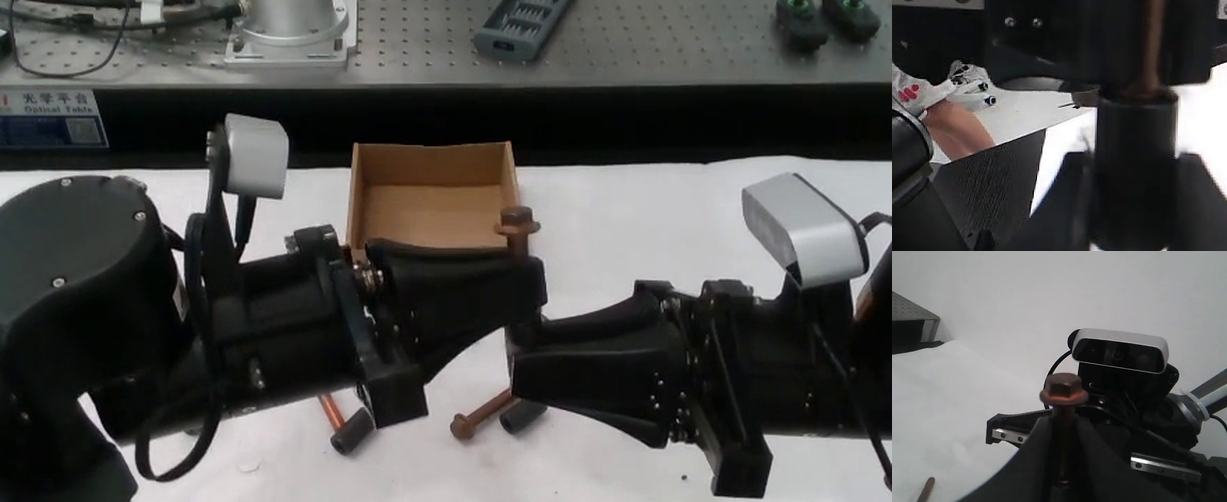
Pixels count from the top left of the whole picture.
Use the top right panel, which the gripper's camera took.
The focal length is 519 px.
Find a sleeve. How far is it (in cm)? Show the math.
Location: (1133, 165)
Edges: (1093, 172), (1173, 175)
Span in pixels = √((1173 - 1093)² + (175 - 172)²) = 80 px
Real span ≈ 1.6 cm
Depth = focal length × real span / span in pixels = 519 × 1.6 / 80 = 10.4 cm
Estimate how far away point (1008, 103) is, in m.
3.079
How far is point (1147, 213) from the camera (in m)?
0.103
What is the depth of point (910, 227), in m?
0.454
